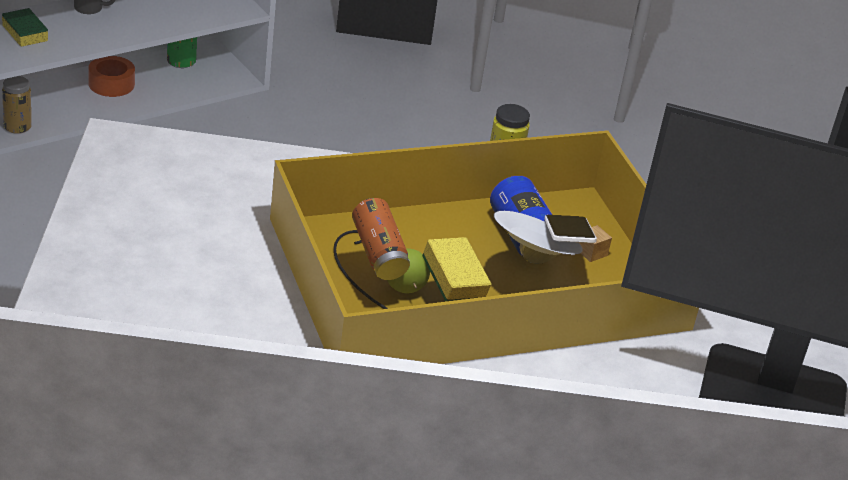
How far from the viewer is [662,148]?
2.40 m

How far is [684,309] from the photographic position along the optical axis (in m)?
2.67

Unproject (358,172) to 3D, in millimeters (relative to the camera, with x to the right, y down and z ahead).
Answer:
(-109, -112, 2795)

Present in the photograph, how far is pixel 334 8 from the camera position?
460.2 centimetres

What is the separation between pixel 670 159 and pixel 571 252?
305 mm

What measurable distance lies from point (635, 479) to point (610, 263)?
2.897 feet

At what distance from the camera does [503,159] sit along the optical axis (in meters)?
2.88

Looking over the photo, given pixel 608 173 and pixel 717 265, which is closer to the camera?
pixel 717 265

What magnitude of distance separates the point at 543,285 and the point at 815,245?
0.50 meters

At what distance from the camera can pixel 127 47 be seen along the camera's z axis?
153.97 inches

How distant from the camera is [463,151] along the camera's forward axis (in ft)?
9.32

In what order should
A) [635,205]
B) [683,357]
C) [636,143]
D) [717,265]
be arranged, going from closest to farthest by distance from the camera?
[717,265] → [683,357] → [635,205] → [636,143]

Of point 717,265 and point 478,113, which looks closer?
point 717,265

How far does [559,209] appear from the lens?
9.587 ft

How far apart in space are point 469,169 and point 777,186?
0.65 metres

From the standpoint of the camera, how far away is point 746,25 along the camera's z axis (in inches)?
189.47

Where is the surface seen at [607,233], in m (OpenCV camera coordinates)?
(0.315, -0.011, 2.883)
